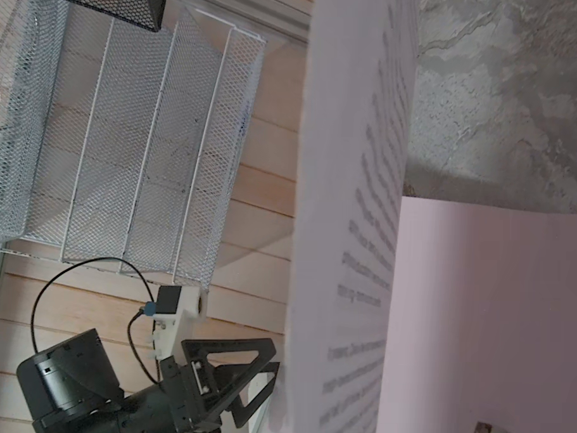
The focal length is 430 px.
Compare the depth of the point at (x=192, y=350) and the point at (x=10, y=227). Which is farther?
the point at (x=10, y=227)
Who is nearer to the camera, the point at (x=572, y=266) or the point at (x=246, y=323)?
the point at (x=572, y=266)
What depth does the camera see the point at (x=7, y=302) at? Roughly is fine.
64 cm
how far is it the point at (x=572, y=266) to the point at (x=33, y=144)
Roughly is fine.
64 cm
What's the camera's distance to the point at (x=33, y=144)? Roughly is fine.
61 cm
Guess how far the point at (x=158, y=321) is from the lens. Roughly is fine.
44 cm
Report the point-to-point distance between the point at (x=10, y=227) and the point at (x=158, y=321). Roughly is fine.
30 cm
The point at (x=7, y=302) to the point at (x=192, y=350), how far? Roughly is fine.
43 cm
